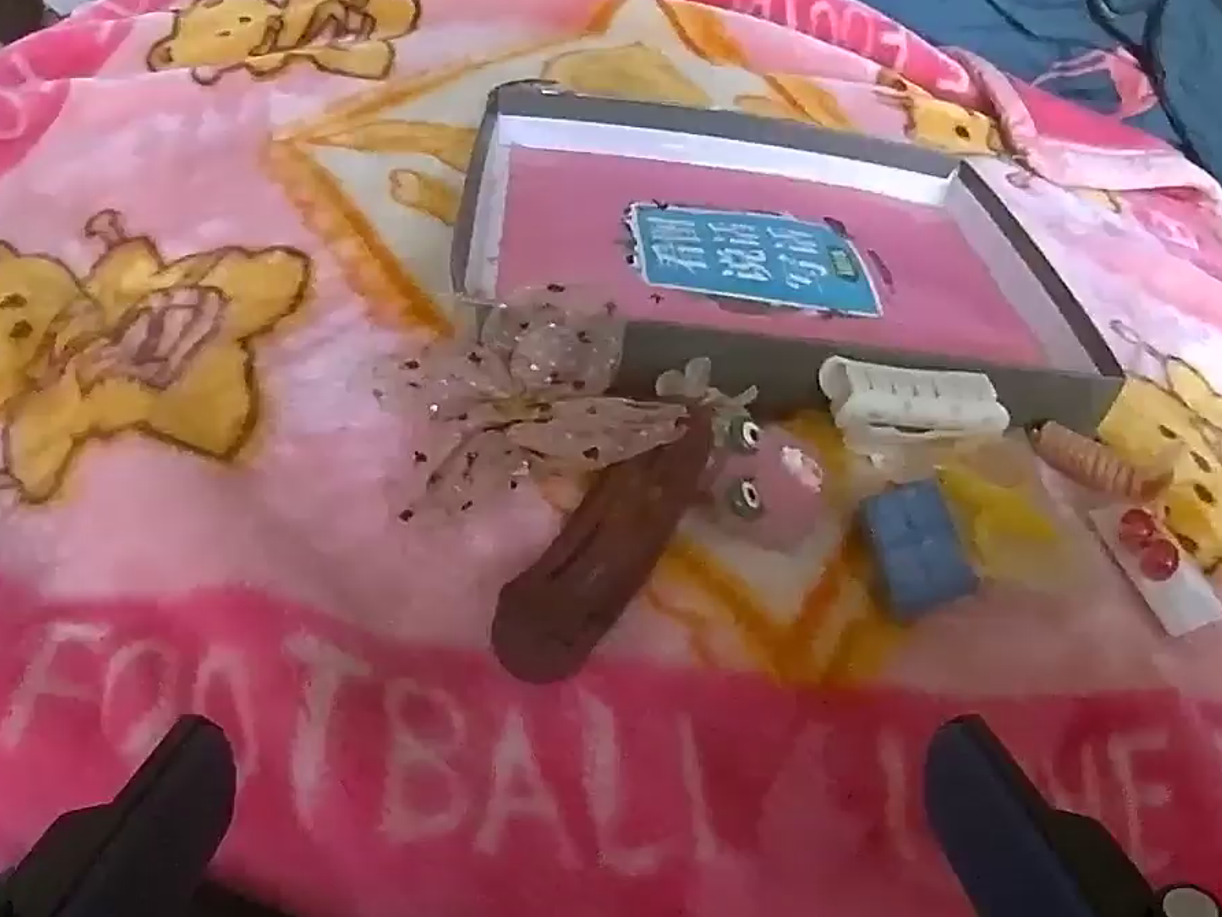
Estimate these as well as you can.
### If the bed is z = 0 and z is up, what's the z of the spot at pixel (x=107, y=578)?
0 mm

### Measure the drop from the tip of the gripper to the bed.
99 mm

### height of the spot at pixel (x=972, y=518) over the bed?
21 mm

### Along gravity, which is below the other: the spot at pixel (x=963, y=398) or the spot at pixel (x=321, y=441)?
the spot at pixel (x=321, y=441)

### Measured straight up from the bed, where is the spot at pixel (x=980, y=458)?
22 mm

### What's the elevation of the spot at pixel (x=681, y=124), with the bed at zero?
19 mm

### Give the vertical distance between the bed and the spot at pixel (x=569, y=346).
35 mm

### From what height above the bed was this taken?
220 mm

